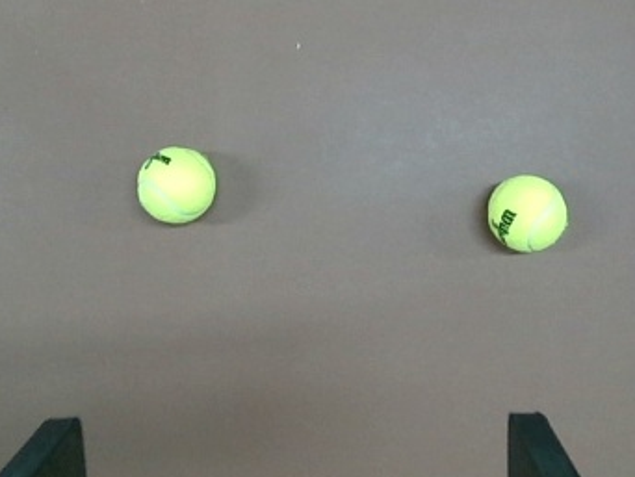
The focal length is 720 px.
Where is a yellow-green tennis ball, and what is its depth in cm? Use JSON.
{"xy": [177, 180], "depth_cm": 61.3}
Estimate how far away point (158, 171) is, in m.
0.615
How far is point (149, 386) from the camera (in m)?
0.659
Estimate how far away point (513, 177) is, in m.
0.643
